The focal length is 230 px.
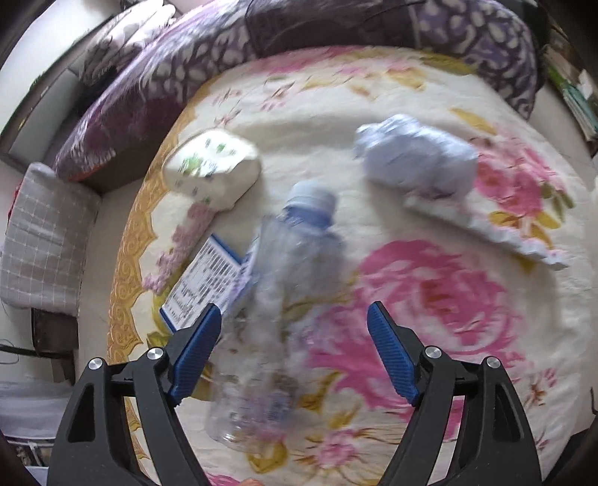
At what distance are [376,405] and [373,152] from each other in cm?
17.2

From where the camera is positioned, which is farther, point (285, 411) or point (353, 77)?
point (353, 77)

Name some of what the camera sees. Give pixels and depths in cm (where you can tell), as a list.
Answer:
- grey checked cushion (45,239)
- white tissue pack (213,168): 17.1 cm
- blue cap (312,204): 13.4 cm
- blue-and-white printed box (206,284): 16.7 cm
- crumpled pale-blue wad (415,157): 12.5 cm
- crushed clear plastic bottle (284,269)

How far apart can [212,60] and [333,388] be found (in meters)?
0.495

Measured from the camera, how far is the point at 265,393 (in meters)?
0.148

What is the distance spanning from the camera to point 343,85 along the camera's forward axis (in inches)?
7.67

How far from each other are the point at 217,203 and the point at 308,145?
0.095 meters

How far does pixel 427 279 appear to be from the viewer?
0.445 ft

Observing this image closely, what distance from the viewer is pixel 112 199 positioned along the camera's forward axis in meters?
0.836

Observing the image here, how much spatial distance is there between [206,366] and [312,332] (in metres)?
0.100

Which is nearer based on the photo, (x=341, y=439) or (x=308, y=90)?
(x=341, y=439)

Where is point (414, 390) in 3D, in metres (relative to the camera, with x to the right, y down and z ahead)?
(0.039, 0.046, 0.056)

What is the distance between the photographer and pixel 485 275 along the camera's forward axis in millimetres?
120

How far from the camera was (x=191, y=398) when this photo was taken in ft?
0.540

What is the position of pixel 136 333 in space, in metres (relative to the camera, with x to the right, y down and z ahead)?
(-0.181, 0.099, 0.206)

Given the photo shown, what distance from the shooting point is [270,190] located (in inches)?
7.63

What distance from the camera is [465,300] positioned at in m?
0.122

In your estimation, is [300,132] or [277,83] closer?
[300,132]
